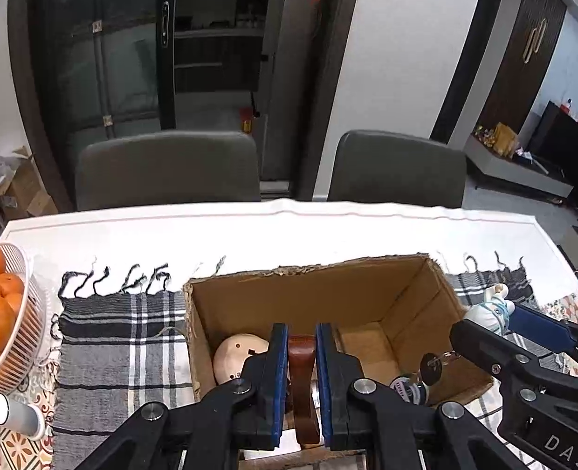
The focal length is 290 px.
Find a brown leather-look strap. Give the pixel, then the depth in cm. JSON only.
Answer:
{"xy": [303, 385], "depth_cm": 11.1}

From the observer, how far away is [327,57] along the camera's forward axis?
3.434 feet

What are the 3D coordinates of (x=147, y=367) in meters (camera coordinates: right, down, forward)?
(-0.175, 0.156, 0.291)

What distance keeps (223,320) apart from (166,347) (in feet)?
0.385

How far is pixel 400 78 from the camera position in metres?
1.132

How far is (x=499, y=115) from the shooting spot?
2.037 metres

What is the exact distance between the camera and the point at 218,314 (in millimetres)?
254

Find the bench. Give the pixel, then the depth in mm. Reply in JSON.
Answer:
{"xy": [257, 232], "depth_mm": 472}

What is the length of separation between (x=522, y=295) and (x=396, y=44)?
113.0cm

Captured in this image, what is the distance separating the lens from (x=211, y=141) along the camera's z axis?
18.78 inches

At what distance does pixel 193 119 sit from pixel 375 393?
106.55 inches

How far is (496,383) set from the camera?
1.009 ft

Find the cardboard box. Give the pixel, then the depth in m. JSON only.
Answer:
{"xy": [285, 287], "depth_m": 0.246}

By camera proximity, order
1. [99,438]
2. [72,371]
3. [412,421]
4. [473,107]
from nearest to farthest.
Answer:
[412,421]
[99,438]
[72,371]
[473,107]

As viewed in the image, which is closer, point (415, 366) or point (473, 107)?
point (415, 366)

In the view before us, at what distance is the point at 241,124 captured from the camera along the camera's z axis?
232.9 cm

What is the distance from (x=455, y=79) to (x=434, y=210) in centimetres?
277.7

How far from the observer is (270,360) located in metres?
0.091

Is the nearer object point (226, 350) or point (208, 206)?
point (226, 350)

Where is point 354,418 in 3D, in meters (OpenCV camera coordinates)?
(0.018, 0.050, 0.065)
